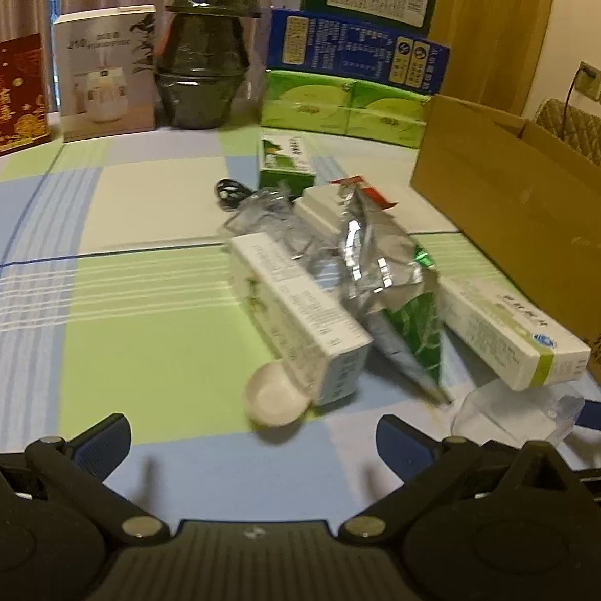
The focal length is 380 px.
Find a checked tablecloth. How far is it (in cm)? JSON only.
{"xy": [59, 286], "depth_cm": 26.0}
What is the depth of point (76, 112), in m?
0.413
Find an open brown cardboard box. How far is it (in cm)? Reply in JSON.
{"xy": [539, 225], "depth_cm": 26.8}
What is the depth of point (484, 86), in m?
0.678
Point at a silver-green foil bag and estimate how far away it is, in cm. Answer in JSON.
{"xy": [386, 286], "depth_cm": 22.7}
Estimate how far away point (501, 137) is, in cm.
27.5
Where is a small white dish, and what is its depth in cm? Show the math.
Position in the image: (276, 396)
Edges: (252, 375), (290, 423)
Size in pixels = √((290 − 252)² + (423 − 375)²) = 61 px
Real size ≈ 3.5 cm
Distance = focal length × real size ÷ size in pixels = 380 × 3.5 ÷ 61 = 21.8 cm
